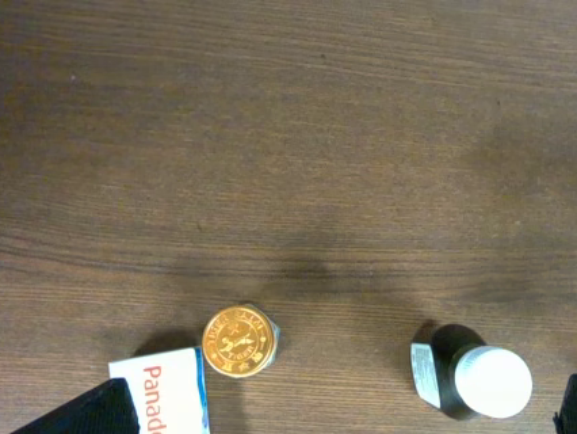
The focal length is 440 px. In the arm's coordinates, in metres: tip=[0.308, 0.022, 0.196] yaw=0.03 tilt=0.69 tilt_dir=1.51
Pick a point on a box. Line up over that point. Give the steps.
Box: pixel (165, 377)
Spot straight below the gripper: (327, 363)
Offset right in the image ≈ -0.096 m
Offset up in the image ≈ -0.007 m
Image right, in the arm's axes = (cos(yaw), sin(yaw)) = (cos(0.03), sin(0.03)) = (1.000, 0.030)
Image up, in the arm's axes = (-sin(yaw), cos(yaw)) = (-0.030, 1.000)
Move = offset right · image right + offset up · image up = -0.096 · (1.000, 0.030) + (-0.007) · (-0.030, 1.000) = (-0.096, -0.010) m
New position = tip + move = (0.308, 0.022) + (-0.096, -0.010) = (0.212, 0.012) m
Length of the move = √((-0.096)² + (-0.010)²) = 0.097 m
Lined up before the move (within 0.02 m)? 0.097 ≥ 0.02, so no
